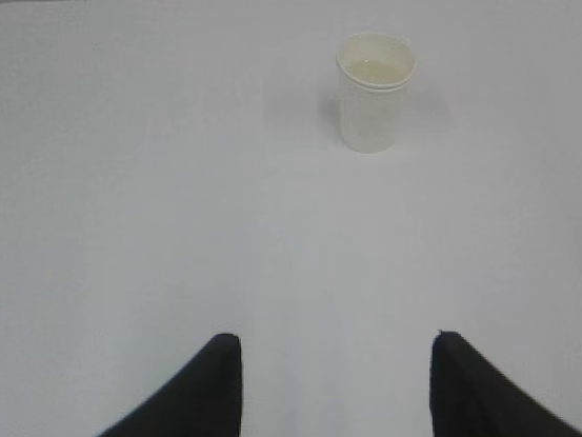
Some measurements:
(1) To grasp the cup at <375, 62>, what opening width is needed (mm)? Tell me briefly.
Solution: I'd put it at 57 mm.
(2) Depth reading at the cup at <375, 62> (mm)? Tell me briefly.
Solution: Approximately 475 mm.
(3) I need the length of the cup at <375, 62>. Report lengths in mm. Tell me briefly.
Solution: It measures roughly 106 mm.
